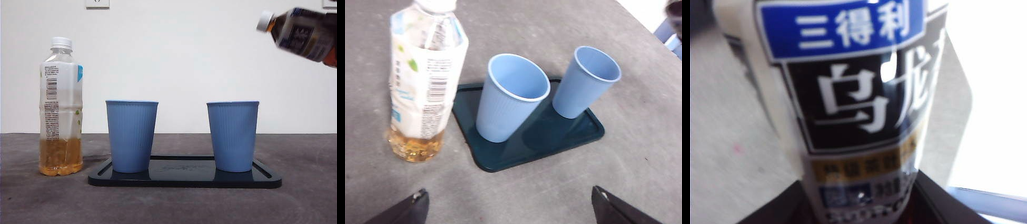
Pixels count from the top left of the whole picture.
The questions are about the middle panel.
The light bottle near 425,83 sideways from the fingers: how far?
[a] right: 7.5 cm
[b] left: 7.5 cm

[b]

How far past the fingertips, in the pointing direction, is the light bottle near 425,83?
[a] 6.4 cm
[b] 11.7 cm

[b]

